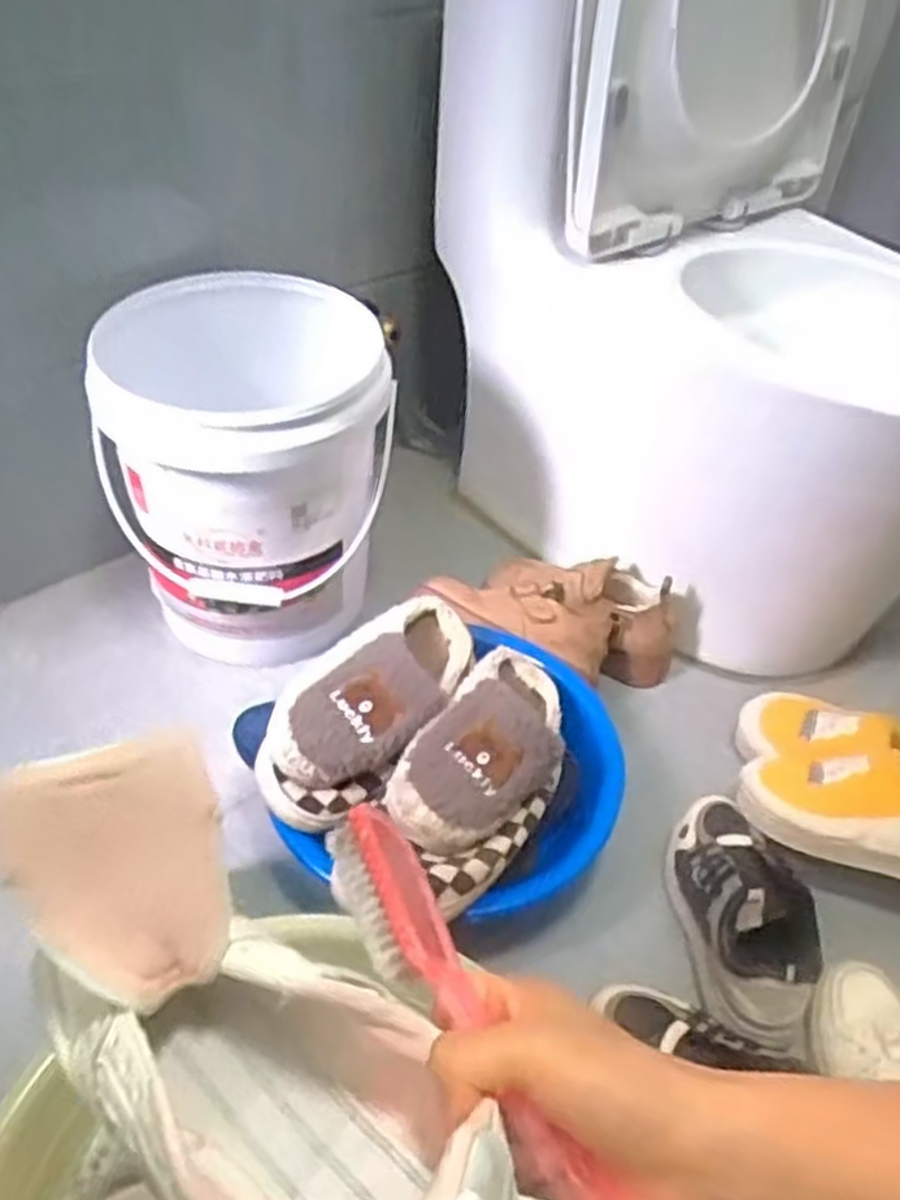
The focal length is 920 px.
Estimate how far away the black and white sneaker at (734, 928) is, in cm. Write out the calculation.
Edge pixels: (709, 796), (789, 1060)
True span across the view ≈ 25.2 cm
Apparent span = √((789 − 709)² + (1060 − 796)²) = 276 px
Distance = focal length × true span / apparent span = 920 × 25.2 / 276 = 84.0 cm
